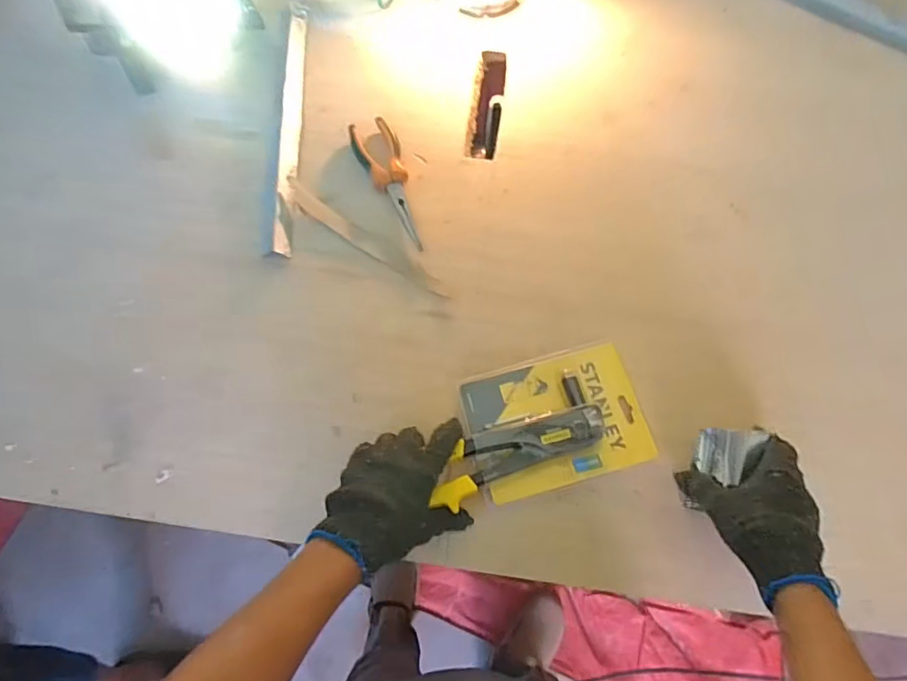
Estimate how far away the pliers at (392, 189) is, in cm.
67.0
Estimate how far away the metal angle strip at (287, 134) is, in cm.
70.2
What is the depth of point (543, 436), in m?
0.548
